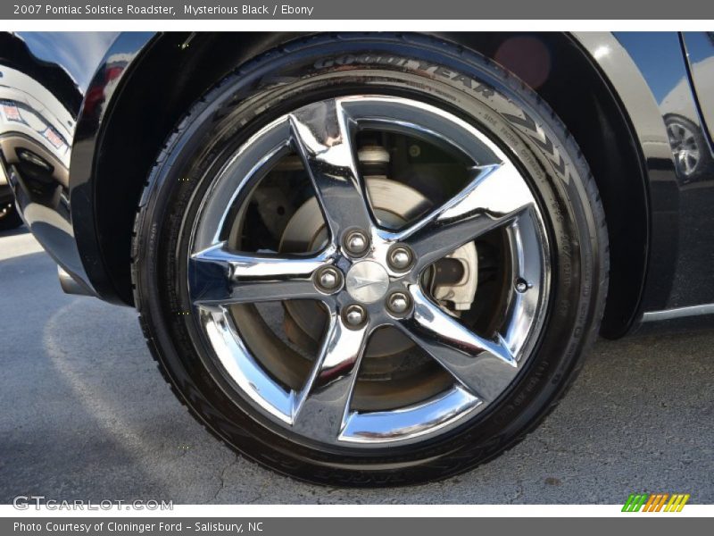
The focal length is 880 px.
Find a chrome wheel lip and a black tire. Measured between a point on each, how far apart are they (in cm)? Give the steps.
Chrome wheel lip: pixel (345, 261), depth ≈ 124.2 cm
Black tire: pixel (389, 77), depth ≈ 120.2 cm
Gap across the image ≈ 25.7 cm
Depth gap = 124.2 - 120.2 = 4.0 cm
Distance = sqrt(gap across the image^2 + depth gap^2) = sqrt(25.7^2 + 4.0^2) = 26.0 cm
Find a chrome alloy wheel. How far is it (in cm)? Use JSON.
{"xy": [369, 272], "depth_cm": 124.4}
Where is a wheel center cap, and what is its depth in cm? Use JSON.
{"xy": [367, 281], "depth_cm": 124.5}
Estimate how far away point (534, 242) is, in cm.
122.7
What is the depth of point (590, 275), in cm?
122.4
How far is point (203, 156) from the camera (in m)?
1.218
